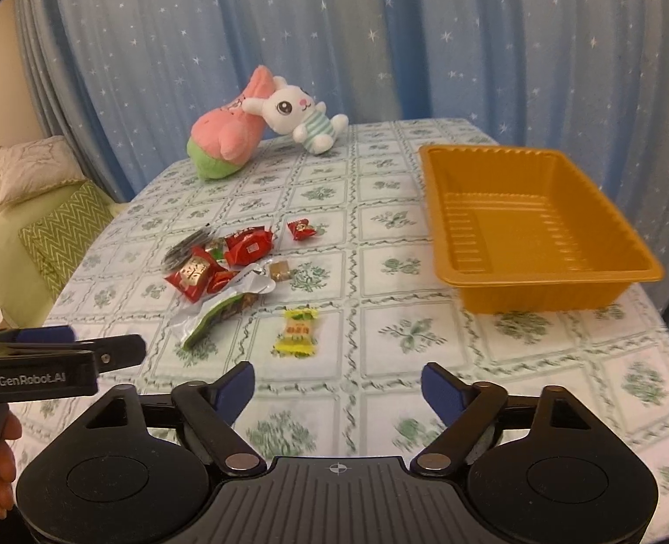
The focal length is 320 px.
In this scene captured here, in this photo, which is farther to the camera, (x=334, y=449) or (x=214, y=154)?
(x=214, y=154)

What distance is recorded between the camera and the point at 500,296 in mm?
235

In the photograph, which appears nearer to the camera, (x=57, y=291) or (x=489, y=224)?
(x=489, y=224)

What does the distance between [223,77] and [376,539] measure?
3.525 feet

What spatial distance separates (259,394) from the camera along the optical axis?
24.2 centimetres

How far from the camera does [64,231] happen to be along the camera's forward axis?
933mm

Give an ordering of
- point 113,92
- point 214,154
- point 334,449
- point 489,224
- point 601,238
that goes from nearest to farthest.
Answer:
1. point 334,449
2. point 601,238
3. point 489,224
4. point 214,154
5. point 113,92

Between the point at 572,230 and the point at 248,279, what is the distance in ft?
1.232

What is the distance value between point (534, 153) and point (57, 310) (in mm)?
743

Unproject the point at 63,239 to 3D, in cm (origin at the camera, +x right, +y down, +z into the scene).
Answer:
(-103.2, -14.2, 93.0)

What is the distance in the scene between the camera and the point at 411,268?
322mm

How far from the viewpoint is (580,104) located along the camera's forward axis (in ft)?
1.868

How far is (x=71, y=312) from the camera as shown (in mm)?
368

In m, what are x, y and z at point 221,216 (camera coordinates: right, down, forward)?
(-0.170, -0.084, 0.472)

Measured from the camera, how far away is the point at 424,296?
11.47 inches

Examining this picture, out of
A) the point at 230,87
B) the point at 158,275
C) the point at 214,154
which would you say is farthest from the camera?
the point at 230,87

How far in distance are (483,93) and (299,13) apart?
0.514m

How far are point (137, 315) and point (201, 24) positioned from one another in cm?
88.7

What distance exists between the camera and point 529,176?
38.2 centimetres

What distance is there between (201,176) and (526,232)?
1.843 ft

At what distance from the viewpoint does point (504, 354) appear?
229 mm

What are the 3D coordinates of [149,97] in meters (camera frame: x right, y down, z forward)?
(-0.657, -0.630, 0.913)

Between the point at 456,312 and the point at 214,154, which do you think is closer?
the point at 456,312
